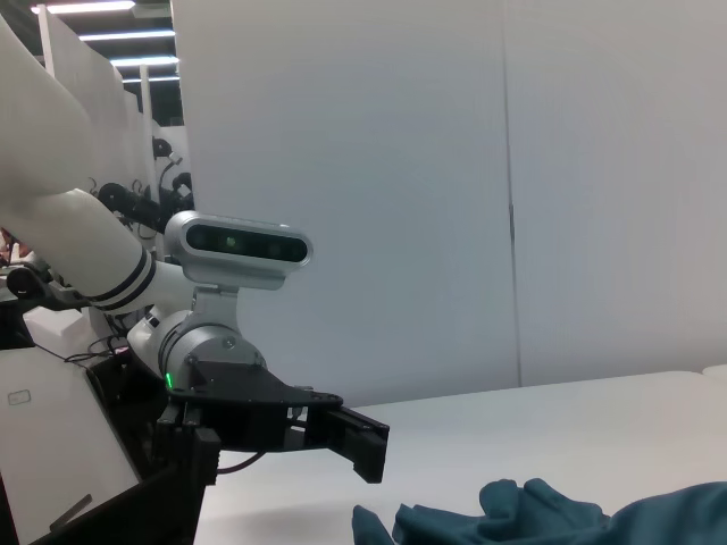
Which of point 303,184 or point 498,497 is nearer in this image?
point 498,497

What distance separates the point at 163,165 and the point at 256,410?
1959 mm

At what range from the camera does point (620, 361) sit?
39.44 inches

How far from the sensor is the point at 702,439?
2.200 ft

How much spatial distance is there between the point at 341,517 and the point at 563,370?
0.535m

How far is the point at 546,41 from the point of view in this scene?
929 millimetres

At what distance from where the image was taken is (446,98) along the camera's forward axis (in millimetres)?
927

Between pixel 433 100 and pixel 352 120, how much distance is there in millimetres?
112

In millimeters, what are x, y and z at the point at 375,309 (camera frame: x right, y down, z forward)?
(8, 46, 963)

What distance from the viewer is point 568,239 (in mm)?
973

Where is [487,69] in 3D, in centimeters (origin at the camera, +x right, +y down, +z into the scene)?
(15.8, -27.7, 92.6)

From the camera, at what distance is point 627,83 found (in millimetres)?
946

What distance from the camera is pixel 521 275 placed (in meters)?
0.977

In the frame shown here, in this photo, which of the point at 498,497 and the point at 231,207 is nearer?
the point at 498,497

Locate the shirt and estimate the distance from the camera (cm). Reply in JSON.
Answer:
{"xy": [534, 510], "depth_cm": 50.7}

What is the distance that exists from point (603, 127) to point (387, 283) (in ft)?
1.200

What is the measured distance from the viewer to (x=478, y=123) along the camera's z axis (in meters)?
0.937
